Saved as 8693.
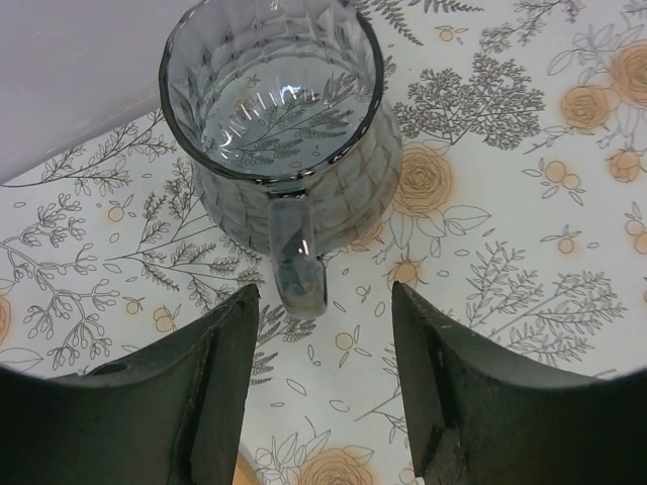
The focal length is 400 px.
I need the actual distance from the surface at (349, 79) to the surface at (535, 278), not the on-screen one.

15.4 centimeters

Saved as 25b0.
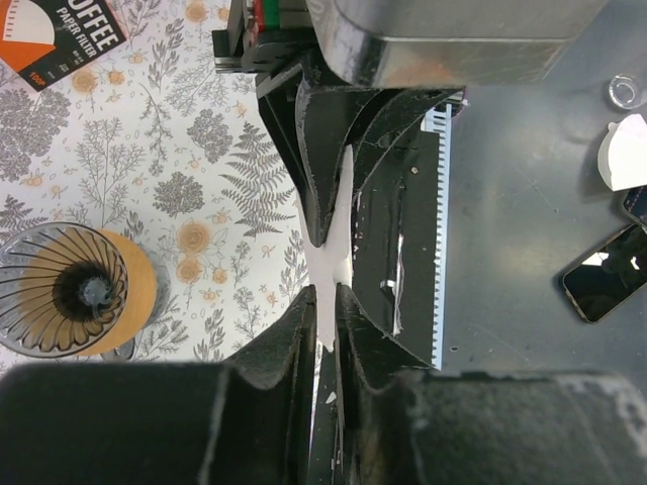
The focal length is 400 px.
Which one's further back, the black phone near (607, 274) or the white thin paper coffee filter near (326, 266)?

The black phone

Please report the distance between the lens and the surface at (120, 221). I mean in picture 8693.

22.6 centimeters

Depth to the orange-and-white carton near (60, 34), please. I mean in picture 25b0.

45.5 centimeters

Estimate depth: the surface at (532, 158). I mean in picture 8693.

22.2 centimeters

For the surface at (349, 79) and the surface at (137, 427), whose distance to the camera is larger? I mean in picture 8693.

The surface at (349, 79)

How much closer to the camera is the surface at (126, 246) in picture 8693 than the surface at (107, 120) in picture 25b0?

28.0 centimeters

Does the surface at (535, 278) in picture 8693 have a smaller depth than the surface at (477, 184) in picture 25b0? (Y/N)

Y

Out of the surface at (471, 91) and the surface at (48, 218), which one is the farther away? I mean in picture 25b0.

The surface at (471, 91)

